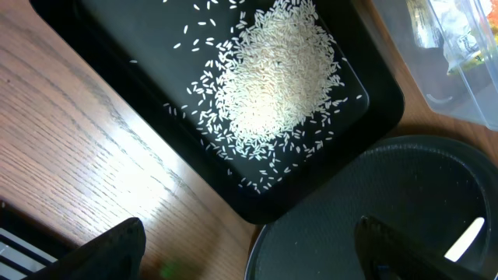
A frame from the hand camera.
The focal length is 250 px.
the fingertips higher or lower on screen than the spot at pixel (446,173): lower
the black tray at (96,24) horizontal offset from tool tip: left 5.2 inches
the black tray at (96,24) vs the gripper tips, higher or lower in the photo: higher
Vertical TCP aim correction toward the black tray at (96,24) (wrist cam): up
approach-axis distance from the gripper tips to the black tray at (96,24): 6.4 inches
